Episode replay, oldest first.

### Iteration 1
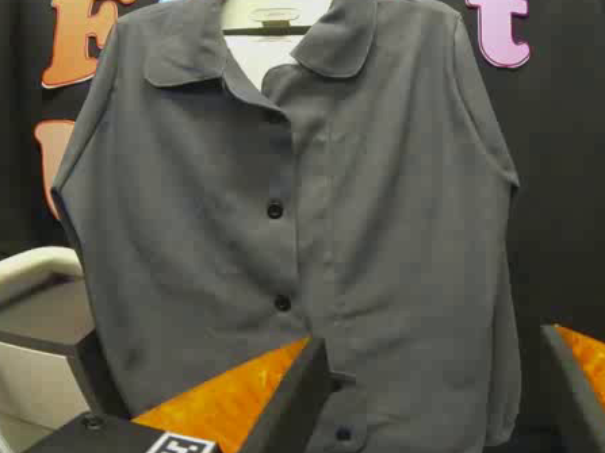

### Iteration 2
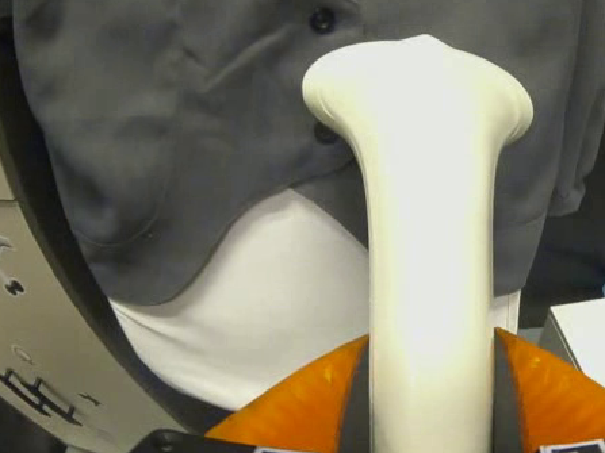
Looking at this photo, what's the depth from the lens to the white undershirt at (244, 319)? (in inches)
approximately 14.4 inches

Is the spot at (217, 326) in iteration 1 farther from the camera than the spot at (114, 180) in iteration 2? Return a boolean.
true

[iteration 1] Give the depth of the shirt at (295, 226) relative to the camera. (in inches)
approximately 15.8 inches

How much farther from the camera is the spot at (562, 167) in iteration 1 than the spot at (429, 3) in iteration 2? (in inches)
29.7 inches

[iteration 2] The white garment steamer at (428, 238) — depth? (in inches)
approximately 5.0 inches

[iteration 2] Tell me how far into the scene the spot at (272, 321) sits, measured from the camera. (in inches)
approximately 14.2 inches

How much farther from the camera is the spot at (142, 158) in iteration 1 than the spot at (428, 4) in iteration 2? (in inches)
7.4 inches

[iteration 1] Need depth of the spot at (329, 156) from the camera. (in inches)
approximately 16.0 inches

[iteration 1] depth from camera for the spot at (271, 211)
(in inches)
approximately 16.0 inches

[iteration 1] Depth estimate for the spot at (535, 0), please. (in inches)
approximately 37.0 inches

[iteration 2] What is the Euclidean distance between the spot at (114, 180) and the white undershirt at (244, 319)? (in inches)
approximately 6.5 inches

